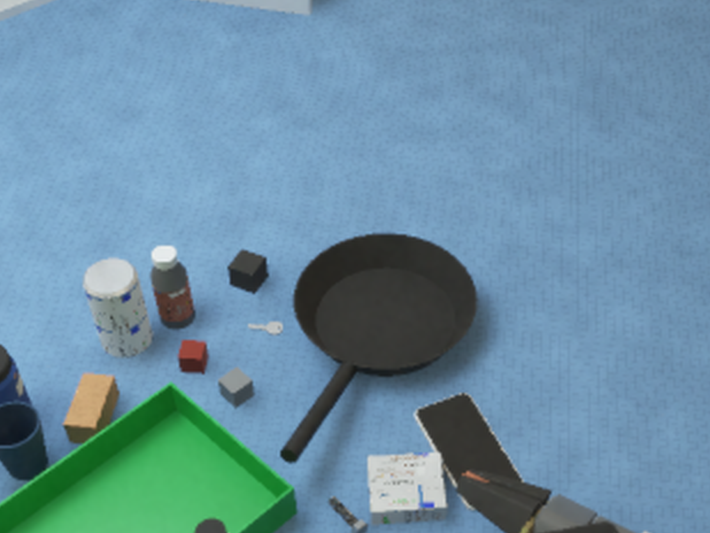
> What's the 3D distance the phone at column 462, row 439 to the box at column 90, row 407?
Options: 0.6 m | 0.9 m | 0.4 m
0.4 m
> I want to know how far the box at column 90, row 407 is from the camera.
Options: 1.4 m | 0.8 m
1.4 m
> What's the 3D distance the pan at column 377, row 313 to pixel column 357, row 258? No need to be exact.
0.1 m
